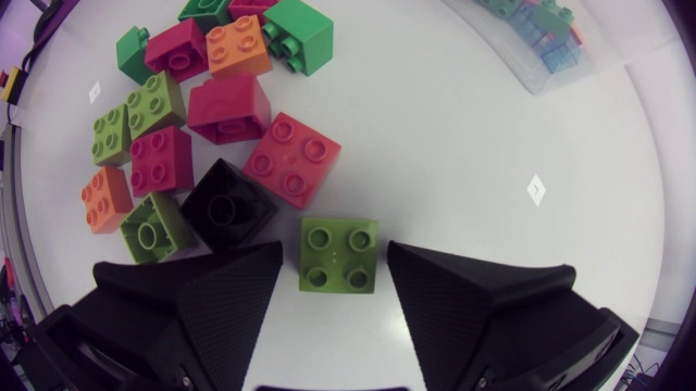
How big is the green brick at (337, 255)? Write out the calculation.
Actual size ≈ 3.1 cm
Edge pixels: (299, 255), (376, 255)
Size in the image = 376 − 299 = 77 px
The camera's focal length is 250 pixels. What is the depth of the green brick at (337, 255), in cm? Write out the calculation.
Depth = focal length × actual size / size in the image = 250 × 3.1 / 77 = 10.1 cm
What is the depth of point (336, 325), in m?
0.111
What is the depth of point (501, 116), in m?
0.128
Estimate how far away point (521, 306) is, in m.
0.040
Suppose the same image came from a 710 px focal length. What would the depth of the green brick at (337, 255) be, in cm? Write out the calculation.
Depth = focal length × actual size / size in the image = 710 × 3.1 / 77 = 28.6 cm
